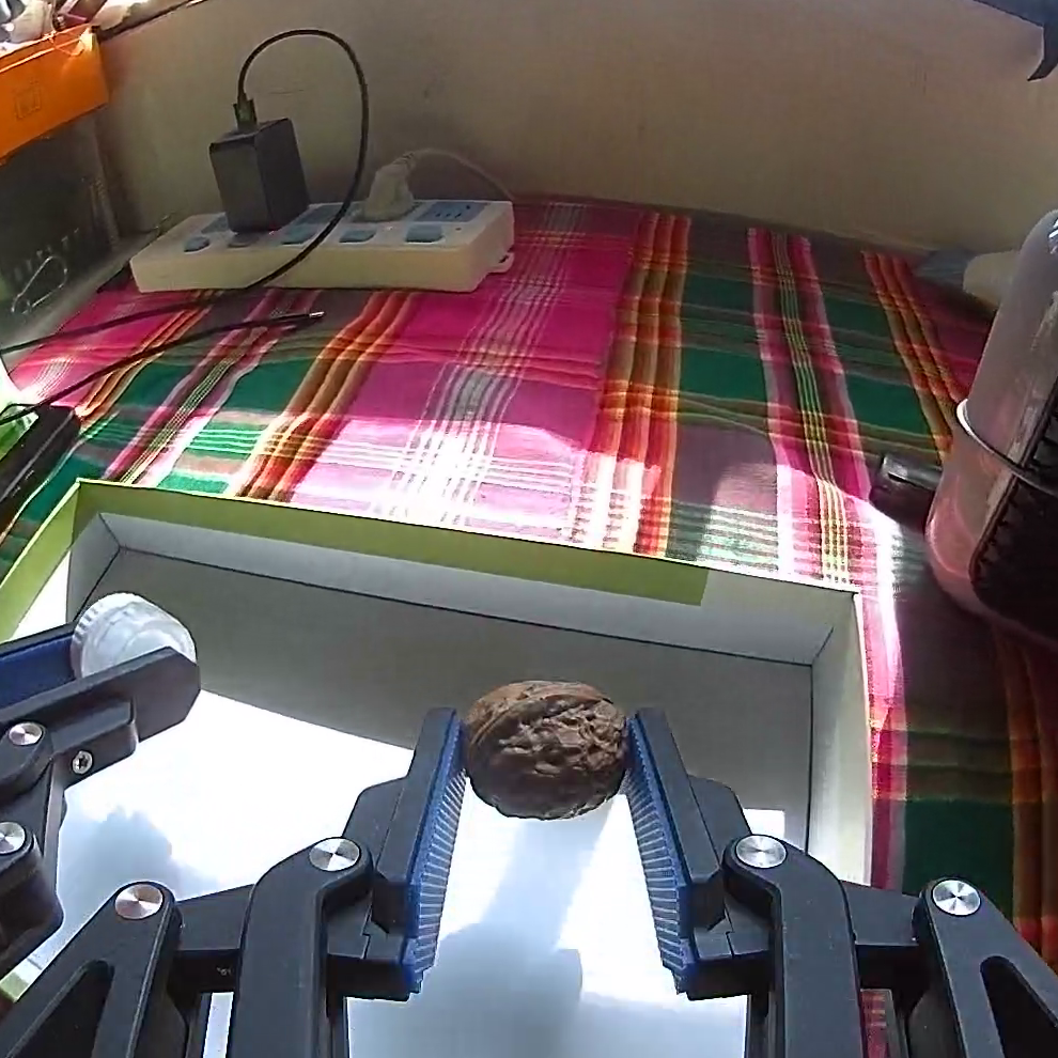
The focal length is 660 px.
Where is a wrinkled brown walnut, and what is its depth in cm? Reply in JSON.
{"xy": [545, 745], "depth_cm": 10.5}
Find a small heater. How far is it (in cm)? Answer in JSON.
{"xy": [1056, 495], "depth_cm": 12.7}
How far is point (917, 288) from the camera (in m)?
0.32
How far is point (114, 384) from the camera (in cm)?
28.6
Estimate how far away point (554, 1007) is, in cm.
12.0
